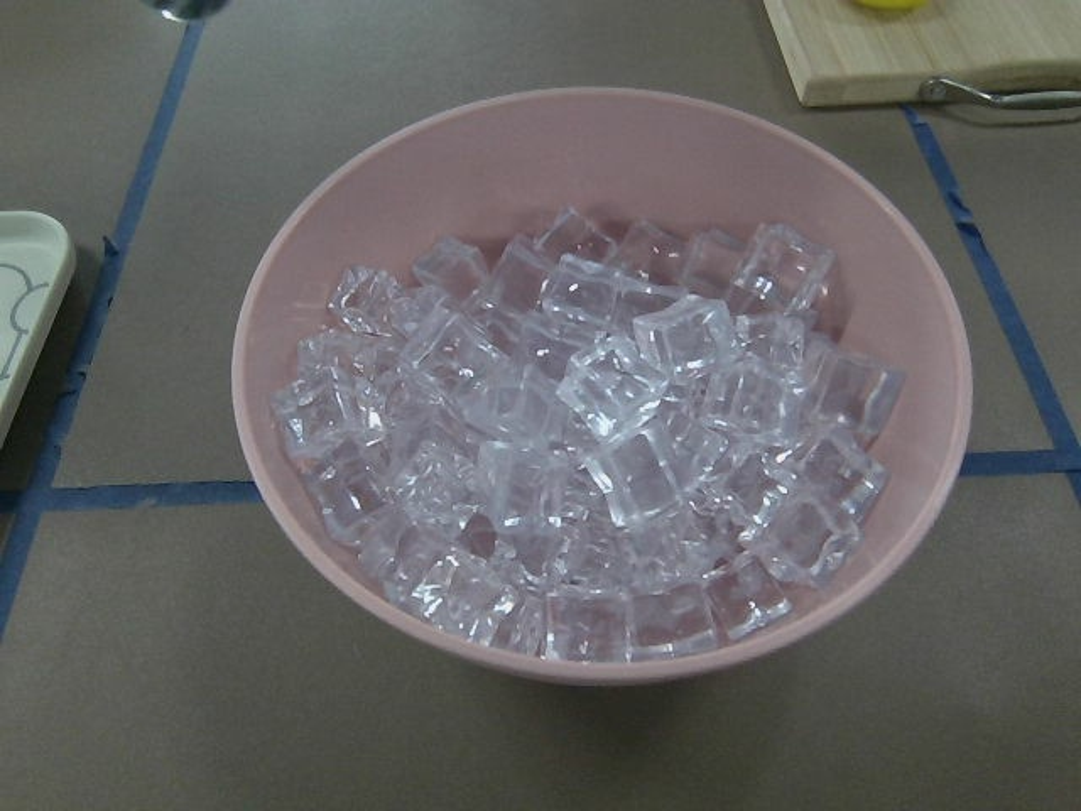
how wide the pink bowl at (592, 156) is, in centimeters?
19.7 cm
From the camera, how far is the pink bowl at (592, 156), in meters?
0.290 m
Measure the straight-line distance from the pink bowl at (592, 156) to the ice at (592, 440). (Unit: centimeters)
11.3 cm
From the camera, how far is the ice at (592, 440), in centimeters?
24.3 cm
